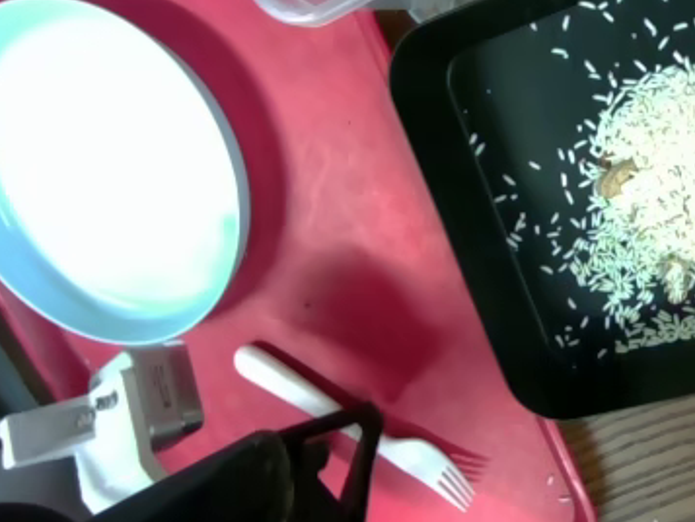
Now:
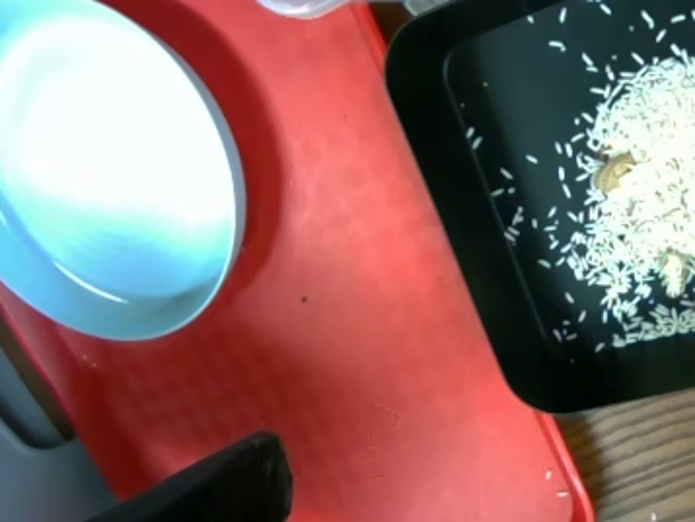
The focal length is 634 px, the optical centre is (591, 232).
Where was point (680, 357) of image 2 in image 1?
[681, 363]
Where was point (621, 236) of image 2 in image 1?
[624, 242]
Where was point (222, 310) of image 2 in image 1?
[228, 314]
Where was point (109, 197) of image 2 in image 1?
[114, 202]
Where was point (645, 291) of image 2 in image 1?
[647, 297]
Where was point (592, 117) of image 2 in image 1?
[595, 124]
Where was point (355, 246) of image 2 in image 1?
[358, 251]
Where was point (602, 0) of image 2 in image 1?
[605, 8]
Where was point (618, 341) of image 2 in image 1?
[620, 347]
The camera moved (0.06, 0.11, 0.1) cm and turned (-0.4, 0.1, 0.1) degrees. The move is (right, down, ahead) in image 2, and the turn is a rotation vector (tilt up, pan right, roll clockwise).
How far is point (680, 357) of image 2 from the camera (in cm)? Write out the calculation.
Same point in image 1: (681, 363)
Lens distortion: small
Without the rotation = (681, 363) rotated by (0.4, -0.1, -0.1) degrees = (680, 358)
Shift in y = 358 - 357 = 1 px, too small to triangulate
Depth by eye ≈ 30.8 cm
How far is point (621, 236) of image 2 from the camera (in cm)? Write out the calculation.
Same point in image 1: (624, 242)
Lens distortion: small
Without the rotation = (624, 242) rotated by (0.4, -0.1, -0.1) degrees = (623, 238)
Shift in x = 623 - 621 = 2 px, too small to triangulate
Depth by eye ≈ 30.1 cm
